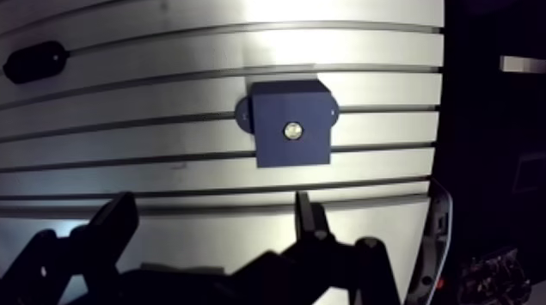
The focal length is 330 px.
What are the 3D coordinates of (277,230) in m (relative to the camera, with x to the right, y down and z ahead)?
(0.006, 0.103, 0.429)

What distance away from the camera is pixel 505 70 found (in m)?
1.310

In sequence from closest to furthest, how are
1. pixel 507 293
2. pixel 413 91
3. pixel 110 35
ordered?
pixel 110 35
pixel 413 91
pixel 507 293

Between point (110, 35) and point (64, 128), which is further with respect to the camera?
point (64, 128)

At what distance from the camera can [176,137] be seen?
389mm

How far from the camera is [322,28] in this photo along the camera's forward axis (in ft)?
1.142

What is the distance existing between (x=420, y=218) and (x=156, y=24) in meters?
0.428

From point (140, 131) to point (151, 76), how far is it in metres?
0.072

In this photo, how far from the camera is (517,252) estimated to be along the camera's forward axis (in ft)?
5.469

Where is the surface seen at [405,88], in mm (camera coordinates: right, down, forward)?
(161, -79, 374)

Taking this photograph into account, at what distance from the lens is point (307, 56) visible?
35.7 centimetres

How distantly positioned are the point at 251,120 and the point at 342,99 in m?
0.109

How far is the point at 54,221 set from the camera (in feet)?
1.362

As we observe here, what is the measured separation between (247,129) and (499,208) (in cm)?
191.1

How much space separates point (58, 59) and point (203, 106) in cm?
19.6

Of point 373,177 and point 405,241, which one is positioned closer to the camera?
point 373,177

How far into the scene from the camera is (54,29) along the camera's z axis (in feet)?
1.067

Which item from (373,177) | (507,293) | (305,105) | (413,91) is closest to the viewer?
(305,105)

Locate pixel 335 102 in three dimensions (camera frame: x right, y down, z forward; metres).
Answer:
(0.072, -0.057, 0.370)

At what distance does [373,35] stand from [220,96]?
190 millimetres

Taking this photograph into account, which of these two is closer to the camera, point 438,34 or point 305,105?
point 305,105

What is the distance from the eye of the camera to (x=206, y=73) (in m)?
0.367

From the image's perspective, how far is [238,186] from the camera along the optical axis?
1.364 feet
